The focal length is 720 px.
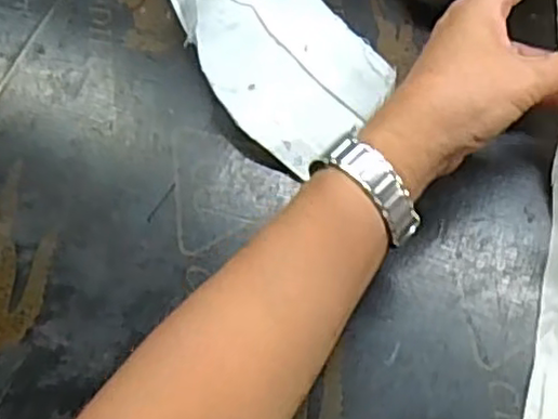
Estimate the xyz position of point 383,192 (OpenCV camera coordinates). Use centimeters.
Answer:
(4.7, -0.8, 32.1)

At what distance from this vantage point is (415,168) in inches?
12.81

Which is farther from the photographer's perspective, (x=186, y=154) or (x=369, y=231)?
(x=186, y=154)

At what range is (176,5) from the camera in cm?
41.5

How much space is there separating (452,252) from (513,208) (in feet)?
0.14

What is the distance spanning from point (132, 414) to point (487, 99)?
19.9 cm

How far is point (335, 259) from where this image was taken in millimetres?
314

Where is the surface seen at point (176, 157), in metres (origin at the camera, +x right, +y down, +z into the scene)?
(-0.058, -0.030, 0.420)

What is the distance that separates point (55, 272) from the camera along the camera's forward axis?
40.1cm

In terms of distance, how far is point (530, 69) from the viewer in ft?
1.09

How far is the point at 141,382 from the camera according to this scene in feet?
0.96

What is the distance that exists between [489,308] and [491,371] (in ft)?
0.11

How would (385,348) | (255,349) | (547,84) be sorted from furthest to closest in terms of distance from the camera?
(385,348) > (547,84) > (255,349)

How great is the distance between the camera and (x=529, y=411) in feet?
1.17

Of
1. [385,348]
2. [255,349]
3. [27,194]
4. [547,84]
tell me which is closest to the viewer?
[255,349]

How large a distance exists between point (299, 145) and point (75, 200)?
127mm

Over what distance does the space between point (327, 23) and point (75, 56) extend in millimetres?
155

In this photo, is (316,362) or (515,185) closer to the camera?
(316,362)

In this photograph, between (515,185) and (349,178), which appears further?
(515,185)

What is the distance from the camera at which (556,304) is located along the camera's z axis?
1.226 ft

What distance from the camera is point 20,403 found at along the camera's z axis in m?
0.38

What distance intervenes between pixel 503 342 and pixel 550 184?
0.09m

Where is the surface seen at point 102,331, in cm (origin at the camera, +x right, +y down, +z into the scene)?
(-9.0, 6.2, 39.1)
